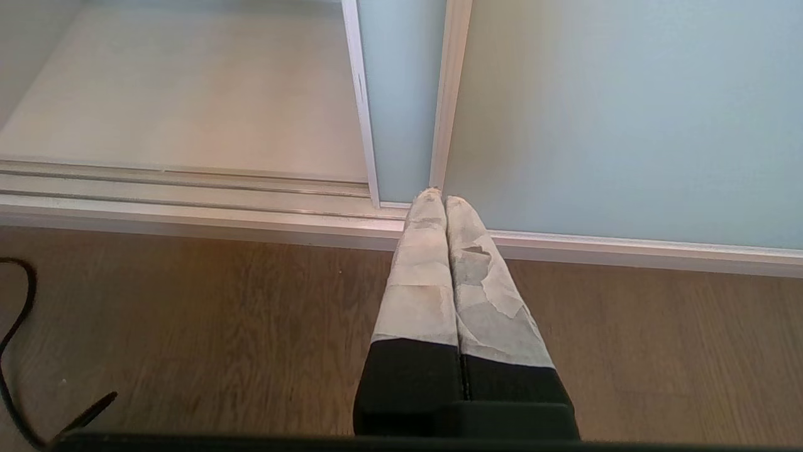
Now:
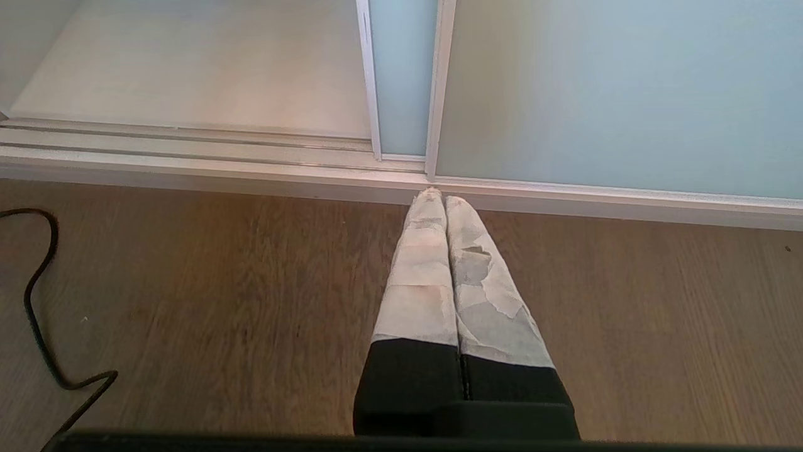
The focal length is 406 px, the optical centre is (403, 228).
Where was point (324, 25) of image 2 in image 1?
[320, 57]
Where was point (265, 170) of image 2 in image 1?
[256, 219]
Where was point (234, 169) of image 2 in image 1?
[223, 217]
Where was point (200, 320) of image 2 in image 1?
[187, 381]
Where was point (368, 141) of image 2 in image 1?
[365, 185]
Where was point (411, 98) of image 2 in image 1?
[411, 152]
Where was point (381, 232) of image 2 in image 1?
[380, 283]
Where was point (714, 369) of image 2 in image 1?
[737, 436]
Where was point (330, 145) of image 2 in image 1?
[325, 190]
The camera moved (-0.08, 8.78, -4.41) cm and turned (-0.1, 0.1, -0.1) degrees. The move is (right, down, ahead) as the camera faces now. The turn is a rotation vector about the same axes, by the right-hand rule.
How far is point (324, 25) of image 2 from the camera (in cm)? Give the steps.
In image 1: (320, 57)
Lens distortion: small
Corrected for the turn = (320, 57) rotated by (0.1, -0.1, 0.1) degrees = (319, 56)
Parallax in y = 56 - 25 = 31 px
Pixels from centre = 56 - 228 = -172 px
Depth = (focal length * move down - pixels from centre * move ahead) / parallax = (406 * 8.78 - (-172) * (-4.41)) / 31 = (3564.68 - 758.52) / 31 = 2806.16 / 31 = 90.5 cm
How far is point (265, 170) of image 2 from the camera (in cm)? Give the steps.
In image 1: (256, 219)
Lens distortion: small
Corrected for the turn = (256, 219) rotated by (0.1, -0.1, 0.1) degrees = (255, 218)
Parallax in y = 218 - 170 = 48 px
Pixels from centre = 218 - 228 = -10 px
Depth = (focal length * move down - pixels from centre * move ahead) / parallax = (406 * 8.78 - (-10) * (-4.41)) / 48 = (3564.68 - 44.1) / 48 = 3520.58 / 48 = 73.3 cm
